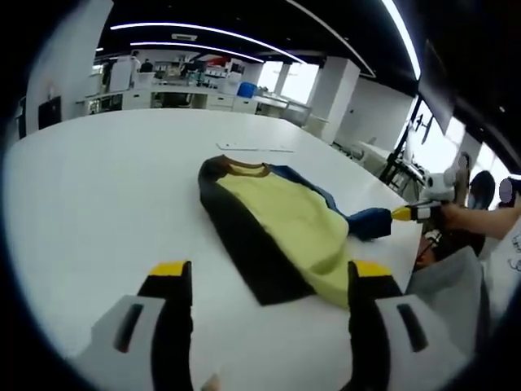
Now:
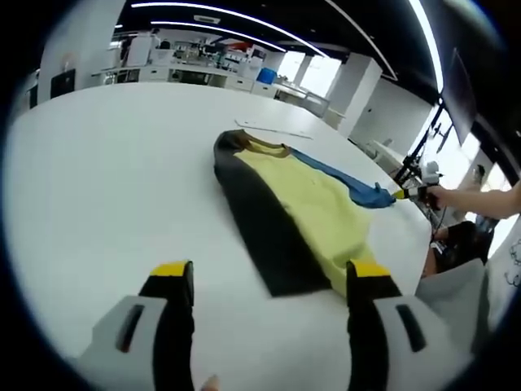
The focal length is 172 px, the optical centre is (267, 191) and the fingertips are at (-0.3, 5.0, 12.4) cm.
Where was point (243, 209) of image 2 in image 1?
[229, 232]
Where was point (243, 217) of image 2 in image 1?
[229, 238]
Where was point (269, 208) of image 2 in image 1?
[250, 229]
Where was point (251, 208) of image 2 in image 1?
[235, 231]
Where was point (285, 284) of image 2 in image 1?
[273, 294]
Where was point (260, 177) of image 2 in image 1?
[241, 200]
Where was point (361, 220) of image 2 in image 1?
[340, 229]
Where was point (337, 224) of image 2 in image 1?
[316, 235]
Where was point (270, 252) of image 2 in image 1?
[256, 268]
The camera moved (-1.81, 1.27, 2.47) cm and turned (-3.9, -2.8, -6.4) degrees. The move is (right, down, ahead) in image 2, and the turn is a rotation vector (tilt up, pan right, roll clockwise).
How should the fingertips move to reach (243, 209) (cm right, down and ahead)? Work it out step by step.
Same point in image 1: (229, 232)
Lens distortion: small
With the camera's turn undone = (229, 232) rotated by (3.9, 2.8, 6.4) degrees = (235, 216)
Disparity in x = 235 - 243 = -8 px, too small to triangulate
Depth: about 21.1 cm
Right of the camera = (x - centre x) * depth / focal length = (243 - 267) * 21.1 / 172 = -2.9 cm
Down from the camera = (y - centre y) * depth / focal length = (209 - 191) * 21.1 / 172 = 2.2 cm
Offset = (right, down, depth) - fingertips = (-2.9, 2.2, 21.1) - (-0.3, 5.0, 12.4) = (-2.6, -2.8, 8.7) cm
Between the fingers? no
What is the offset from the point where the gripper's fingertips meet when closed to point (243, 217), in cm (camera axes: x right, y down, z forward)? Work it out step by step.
Same point in image 1: (229, 238)
Lens distortion: small
With the camera's turn undone = (229, 238) rotated by (3.9, 2.8, 6.4) degrees = (234, 221)
Disparity in x = 234 - 243 = -9 px, too small to triangulate
Depth: about 20.8 cm
Right of the camera = (x - centre x) * depth / focal length = (243 - 267) * 20.8 / 172 = -2.9 cm
Down from the camera = (y - centre y) * depth / focal length = (217 - 191) * 20.8 / 172 = 3.1 cm
Offset = (right, down, depth) - fingertips = (-2.9, 3.1, 20.8) - (-0.3, 5.0, 12.4) = (-2.6, -1.9, 8.4) cm
Between the fingers? no
